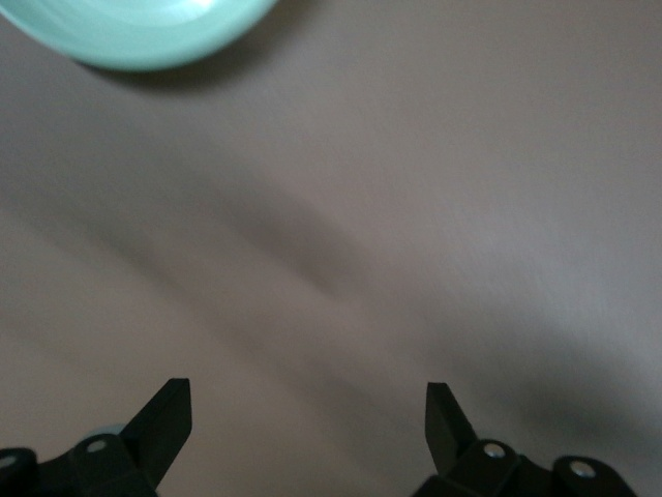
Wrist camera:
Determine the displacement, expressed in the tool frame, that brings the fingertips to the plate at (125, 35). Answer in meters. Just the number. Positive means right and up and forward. (-0.10, 0.17, 0.06)
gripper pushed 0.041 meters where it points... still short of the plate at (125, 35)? yes
